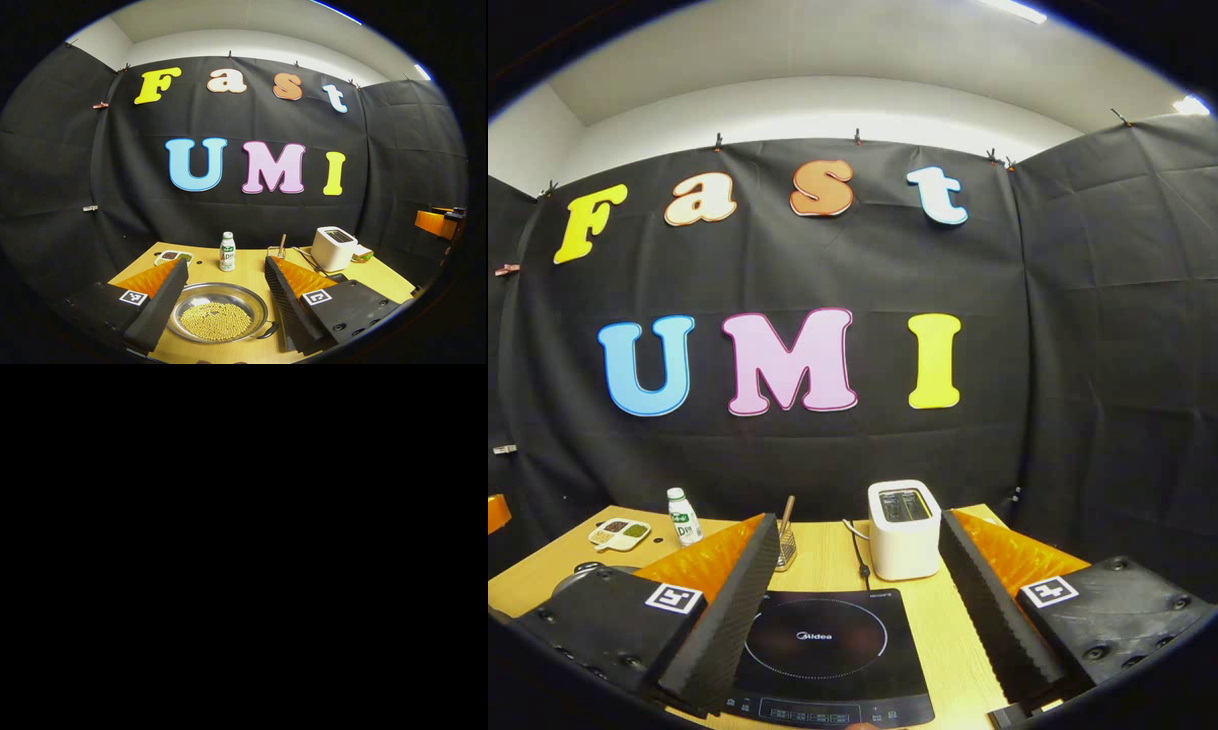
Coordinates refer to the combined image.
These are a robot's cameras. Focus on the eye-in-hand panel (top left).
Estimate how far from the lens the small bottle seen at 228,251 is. 0.569 metres
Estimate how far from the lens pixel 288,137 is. 0.843 metres
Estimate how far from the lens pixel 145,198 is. 0.763 metres
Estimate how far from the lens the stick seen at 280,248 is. 0.638 metres
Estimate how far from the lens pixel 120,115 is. 0.723 metres
